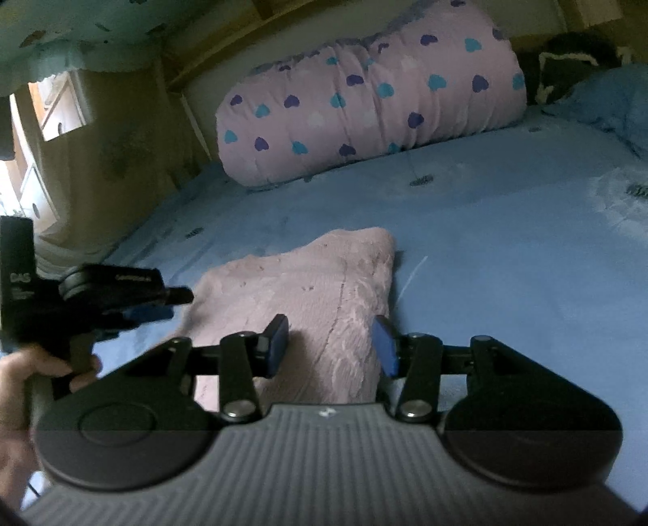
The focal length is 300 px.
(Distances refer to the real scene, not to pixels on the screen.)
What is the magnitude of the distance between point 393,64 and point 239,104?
42.9 cm

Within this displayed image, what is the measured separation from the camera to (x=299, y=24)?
3.374 feet

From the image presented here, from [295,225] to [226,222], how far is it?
27.4 cm

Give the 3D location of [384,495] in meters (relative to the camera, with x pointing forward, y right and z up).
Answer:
(0.034, 0.009, -0.038)

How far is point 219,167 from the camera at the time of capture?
4.716 feet

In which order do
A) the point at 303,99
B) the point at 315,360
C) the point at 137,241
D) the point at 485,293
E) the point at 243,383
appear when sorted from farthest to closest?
1. the point at 137,241
2. the point at 303,99
3. the point at 485,293
4. the point at 315,360
5. the point at 243,383

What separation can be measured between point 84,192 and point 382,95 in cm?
104.6

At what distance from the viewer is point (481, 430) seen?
0.149 feet

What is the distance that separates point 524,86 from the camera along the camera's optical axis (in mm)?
523

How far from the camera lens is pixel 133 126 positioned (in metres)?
1.037

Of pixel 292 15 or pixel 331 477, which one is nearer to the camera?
pixel 331 477

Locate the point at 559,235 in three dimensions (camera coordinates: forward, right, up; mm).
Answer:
(236, 231, 16)

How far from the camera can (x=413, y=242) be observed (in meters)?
0.338

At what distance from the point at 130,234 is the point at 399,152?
1.042m

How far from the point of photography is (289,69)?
0.726 meters

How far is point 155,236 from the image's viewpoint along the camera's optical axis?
908 millimetres

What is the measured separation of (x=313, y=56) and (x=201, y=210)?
0.628 metres

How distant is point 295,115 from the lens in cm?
69.8

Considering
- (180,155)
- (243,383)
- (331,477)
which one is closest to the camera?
(331,477)

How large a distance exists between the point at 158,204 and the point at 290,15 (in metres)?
1.007

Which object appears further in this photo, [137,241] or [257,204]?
[137,241]

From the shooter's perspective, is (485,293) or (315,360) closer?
(315,360)

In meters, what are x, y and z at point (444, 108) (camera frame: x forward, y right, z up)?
(0.596, 0.262, 0.327)
